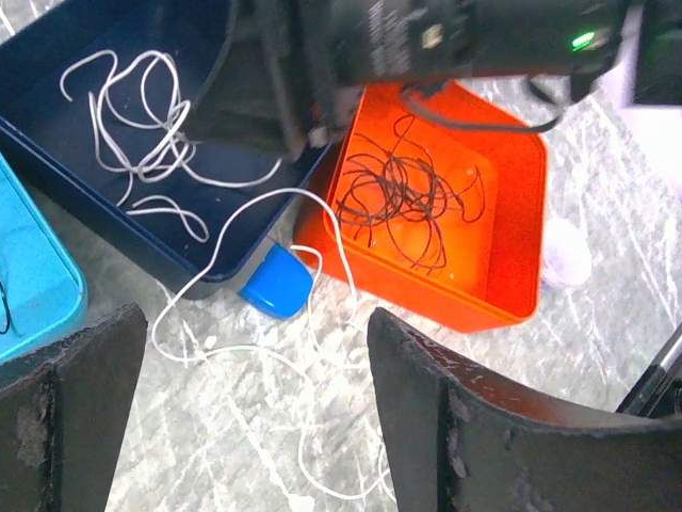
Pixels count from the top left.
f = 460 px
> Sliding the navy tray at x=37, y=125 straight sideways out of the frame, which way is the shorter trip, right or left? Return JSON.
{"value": "left"}
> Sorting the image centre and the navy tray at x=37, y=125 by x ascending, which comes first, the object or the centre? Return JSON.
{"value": "the object"}
